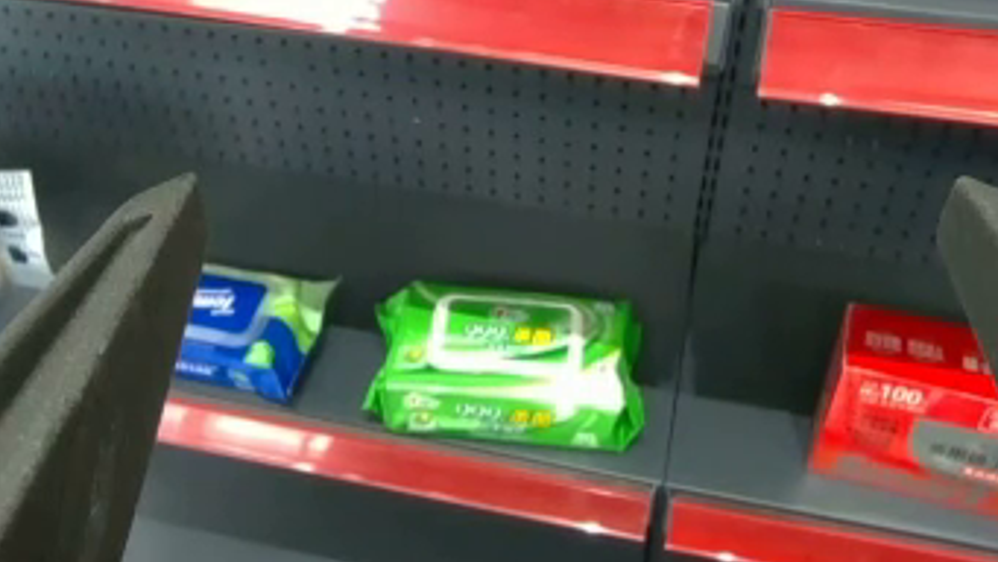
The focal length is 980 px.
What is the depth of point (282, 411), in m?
0.74
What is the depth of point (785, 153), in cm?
69.8
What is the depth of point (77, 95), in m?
0.82
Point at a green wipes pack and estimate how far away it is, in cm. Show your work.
Location: (504, 367)
Opposite edges: (389, 354), (630, 377)
Apparent size = √((630 - 389)² + (377 - 354)²) = 242 px
Actual size ≈ 17.8 cm
Depth = focal length × actual size / apparent size = 980 × 17.8 / 242 = 72.1 cm
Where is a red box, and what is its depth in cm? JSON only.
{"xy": [914, 434], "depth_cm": 67.5}
